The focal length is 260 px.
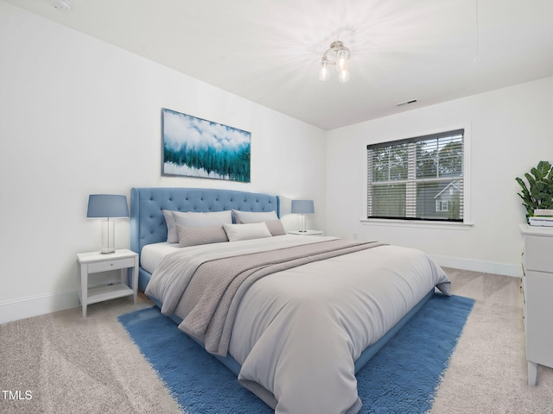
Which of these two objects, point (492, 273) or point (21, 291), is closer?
point (21, 291)

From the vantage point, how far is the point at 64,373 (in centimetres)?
150

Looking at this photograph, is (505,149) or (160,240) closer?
(160,240)

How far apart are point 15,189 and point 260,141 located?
9.83 ft

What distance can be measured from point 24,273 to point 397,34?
4.02 metres

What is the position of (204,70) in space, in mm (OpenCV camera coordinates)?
(-889, -1688, 3189)

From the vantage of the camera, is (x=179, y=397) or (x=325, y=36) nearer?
(x=179, y=397)

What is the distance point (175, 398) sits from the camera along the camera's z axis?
1.31 metres

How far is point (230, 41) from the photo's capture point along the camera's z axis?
2615 millimetres

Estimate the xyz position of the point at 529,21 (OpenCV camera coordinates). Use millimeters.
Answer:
(2230, -1643, 2283)

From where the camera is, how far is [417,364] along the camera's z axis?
1.60 meters

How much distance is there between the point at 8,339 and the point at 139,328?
87cm

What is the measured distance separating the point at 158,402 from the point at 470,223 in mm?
4355

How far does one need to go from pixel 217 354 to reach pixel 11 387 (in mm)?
1072

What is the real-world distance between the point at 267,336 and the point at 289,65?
9.55ft

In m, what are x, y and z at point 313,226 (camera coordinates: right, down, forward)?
(0.75, 0.40, 5.28)

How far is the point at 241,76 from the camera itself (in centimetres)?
332

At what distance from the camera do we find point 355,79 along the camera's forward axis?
333cm

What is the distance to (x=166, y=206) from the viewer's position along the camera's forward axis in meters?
3.05

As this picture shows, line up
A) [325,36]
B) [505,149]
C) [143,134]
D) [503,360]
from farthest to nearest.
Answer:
[505,149], [143,134], [325,36], [503,360]

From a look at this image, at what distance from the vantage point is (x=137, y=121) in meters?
2.91

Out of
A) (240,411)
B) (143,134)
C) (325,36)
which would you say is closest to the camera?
(240,411)

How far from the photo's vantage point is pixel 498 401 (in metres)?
1.31
